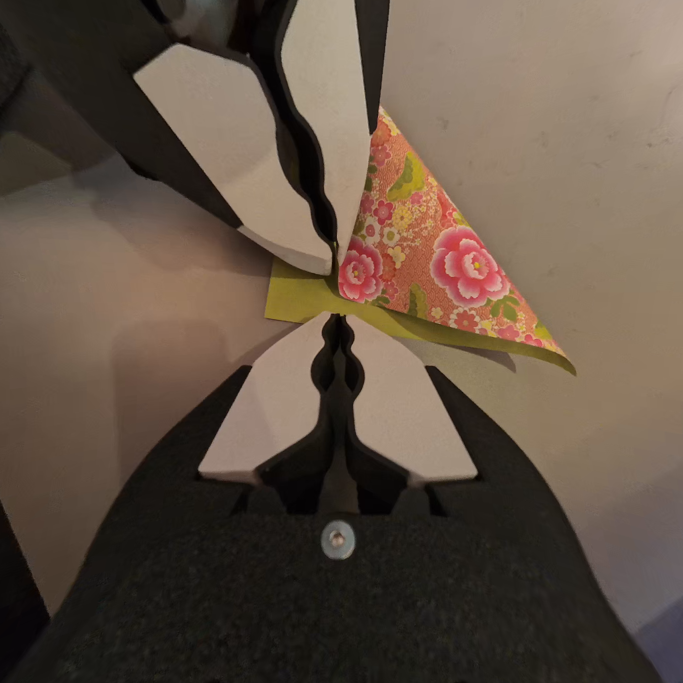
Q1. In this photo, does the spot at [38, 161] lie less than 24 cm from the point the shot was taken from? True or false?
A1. True.

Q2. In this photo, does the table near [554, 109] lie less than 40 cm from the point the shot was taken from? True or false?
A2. True.

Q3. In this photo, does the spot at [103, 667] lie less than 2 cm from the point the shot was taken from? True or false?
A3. False.

